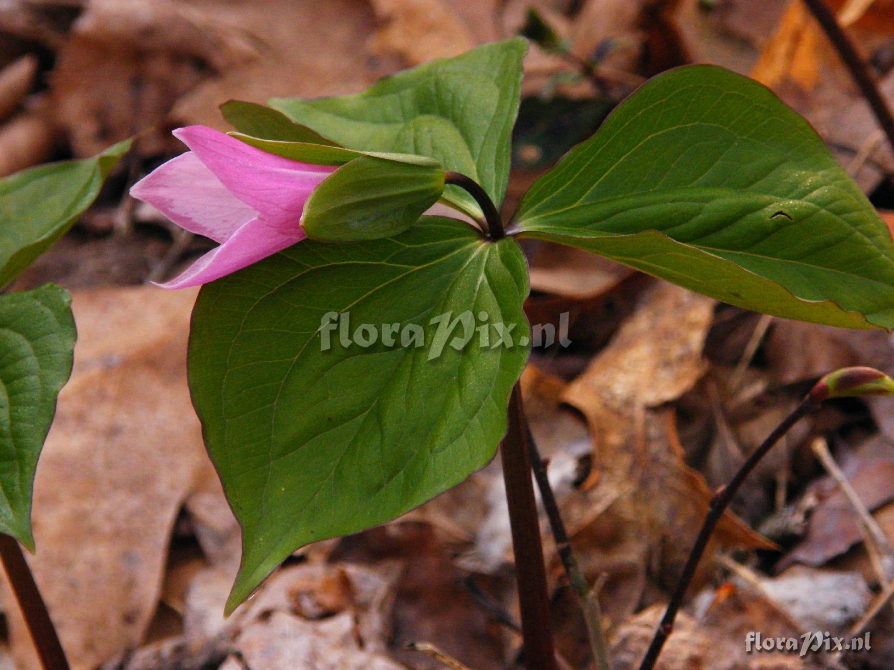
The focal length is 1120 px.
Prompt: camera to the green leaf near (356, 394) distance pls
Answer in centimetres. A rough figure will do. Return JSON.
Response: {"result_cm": 20}

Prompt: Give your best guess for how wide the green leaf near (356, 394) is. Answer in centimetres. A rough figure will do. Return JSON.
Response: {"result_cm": 7}

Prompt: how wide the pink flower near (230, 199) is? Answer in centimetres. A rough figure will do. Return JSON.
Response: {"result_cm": 3}

